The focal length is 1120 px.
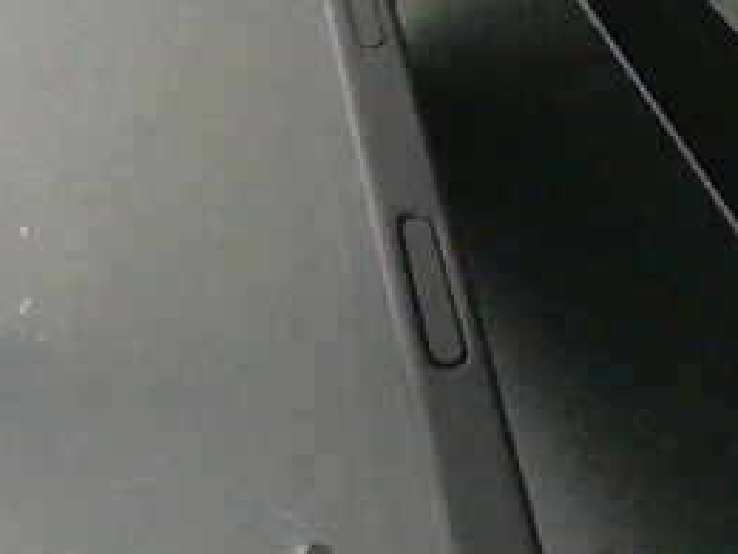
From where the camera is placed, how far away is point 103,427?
0.31 metres

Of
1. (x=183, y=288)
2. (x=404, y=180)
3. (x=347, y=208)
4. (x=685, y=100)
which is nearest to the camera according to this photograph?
(x=404, y=180)

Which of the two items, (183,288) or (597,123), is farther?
(183,288)

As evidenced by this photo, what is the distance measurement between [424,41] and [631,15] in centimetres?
5.2

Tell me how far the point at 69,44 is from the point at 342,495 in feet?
0.62

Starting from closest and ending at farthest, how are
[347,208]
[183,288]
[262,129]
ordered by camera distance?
1. [347,208]
2. [262,129]
3. [183,288]

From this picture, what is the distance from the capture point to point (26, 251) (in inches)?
14.68

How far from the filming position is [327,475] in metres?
0.21

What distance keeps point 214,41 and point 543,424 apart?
133mm

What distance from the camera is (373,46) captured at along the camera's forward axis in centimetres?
11.7

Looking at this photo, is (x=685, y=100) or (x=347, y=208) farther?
(x=347, y=208)

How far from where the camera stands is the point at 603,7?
142 mm

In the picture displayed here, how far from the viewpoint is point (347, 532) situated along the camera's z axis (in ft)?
0.68

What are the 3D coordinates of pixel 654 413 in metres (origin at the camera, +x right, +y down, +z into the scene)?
(0.037, 0.018, 0.143)

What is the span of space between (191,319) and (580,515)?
0.13 m

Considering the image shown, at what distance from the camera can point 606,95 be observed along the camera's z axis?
0.15m

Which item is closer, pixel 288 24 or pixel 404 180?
pixel 404 180

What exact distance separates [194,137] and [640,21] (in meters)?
0.15

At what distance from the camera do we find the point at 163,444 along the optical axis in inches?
11.01

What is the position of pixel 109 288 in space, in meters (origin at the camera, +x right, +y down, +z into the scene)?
(-0.070, 0.003, 0.309)

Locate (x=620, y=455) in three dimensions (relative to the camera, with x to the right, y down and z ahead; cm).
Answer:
(3.4, 2.4, 14.8)

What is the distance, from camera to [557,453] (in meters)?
0.16

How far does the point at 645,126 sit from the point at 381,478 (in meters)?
0.09
